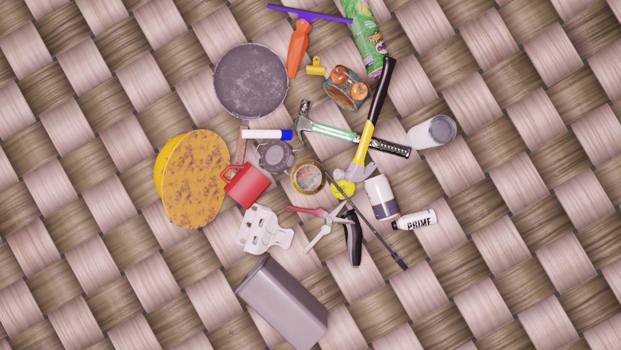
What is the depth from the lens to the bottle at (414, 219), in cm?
118.1
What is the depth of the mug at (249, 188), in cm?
117.2
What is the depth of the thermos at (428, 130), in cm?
108.9
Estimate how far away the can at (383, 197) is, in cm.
117.4
